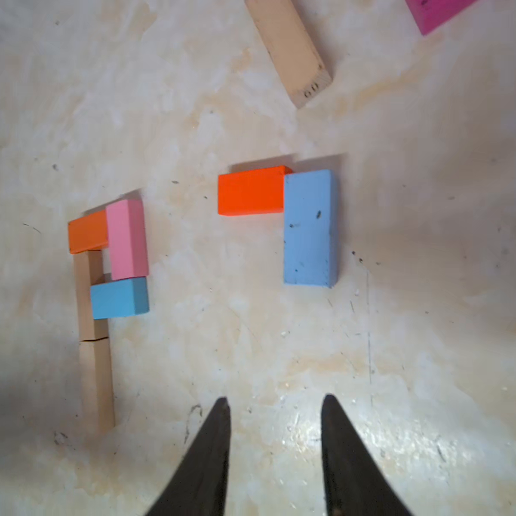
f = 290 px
<question>What lateral offset separates the pale blue block at (310, 228) from the gripper's fingertips in cm? Round it.</question>
<answer>The left/right displacement of the pale blue block at (310, 228) relative to the tool tip is 2cm right.</answer>
<question>How much further along its pointing direction must the tool tip go to reach the level of the pale blue block at (310, 228) in cm? Round it.</question>
<answer>In the pointing direction, the distance still to close between the jaws and the pale blue block at (310, 228) is 9cm.</answer>
